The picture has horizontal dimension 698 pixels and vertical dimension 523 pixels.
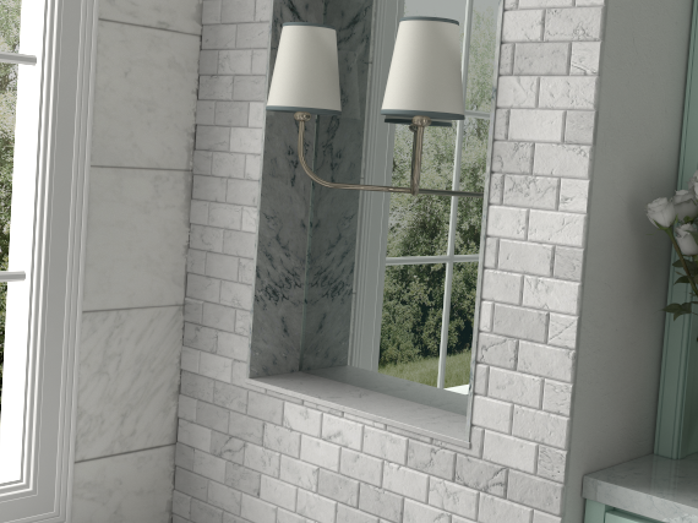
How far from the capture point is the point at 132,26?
2724mm

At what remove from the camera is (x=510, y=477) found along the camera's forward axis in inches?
88.6

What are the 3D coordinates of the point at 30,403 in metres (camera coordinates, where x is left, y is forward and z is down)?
(0.78, 2.64, 0.34)

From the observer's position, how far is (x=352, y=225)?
2779mm

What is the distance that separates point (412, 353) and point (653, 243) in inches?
25.6

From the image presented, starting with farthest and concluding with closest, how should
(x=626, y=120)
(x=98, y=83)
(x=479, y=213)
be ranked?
(x=98, y=83) → (x=479, y=213) → (x=626, y=120)

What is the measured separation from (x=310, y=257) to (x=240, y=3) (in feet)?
2.26

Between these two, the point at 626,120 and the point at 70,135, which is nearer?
the point at 626,120

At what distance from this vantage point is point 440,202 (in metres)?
2.59

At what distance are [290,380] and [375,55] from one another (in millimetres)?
854

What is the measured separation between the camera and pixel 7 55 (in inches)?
98.9

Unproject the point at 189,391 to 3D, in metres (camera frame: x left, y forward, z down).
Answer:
(0.43, 2.95, 0.35)

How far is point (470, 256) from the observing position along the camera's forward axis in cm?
253

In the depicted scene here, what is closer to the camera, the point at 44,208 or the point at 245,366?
the point at 44,208

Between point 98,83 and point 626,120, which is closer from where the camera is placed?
point 626,120

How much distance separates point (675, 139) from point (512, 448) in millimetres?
754

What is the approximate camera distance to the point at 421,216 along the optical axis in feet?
8.61

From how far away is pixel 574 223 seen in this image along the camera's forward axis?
2.13 metres

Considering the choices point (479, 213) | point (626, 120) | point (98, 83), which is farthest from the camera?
point (98, 83)

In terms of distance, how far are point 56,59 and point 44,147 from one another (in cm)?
21

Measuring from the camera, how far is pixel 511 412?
7.37 ft

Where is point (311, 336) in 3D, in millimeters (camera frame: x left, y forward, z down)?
(100, 2888, 197)

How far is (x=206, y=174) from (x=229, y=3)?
45 cm
